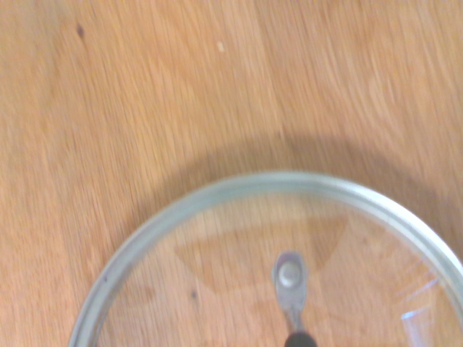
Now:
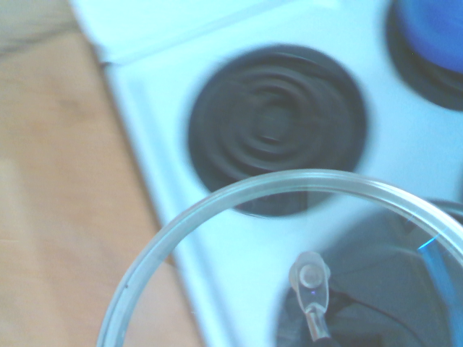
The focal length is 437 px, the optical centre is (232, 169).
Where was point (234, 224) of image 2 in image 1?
out of view
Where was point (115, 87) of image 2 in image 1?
out of view
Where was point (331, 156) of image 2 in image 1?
out of view
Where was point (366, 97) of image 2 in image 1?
out of view
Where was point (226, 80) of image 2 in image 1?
out of view
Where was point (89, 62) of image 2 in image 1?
out of view
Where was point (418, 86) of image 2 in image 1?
out of view
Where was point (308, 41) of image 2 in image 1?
out of view
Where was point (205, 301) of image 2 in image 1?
out of view
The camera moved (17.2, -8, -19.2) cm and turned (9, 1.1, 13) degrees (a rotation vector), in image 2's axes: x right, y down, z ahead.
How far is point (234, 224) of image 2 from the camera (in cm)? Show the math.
In image 1: out of view, so can't triangulate
Estimated depth ≈ 39.9 cm
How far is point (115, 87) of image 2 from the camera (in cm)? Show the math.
In image 1: out of view, so can't triangulate
Estimated depth ≈ 43.5 cm
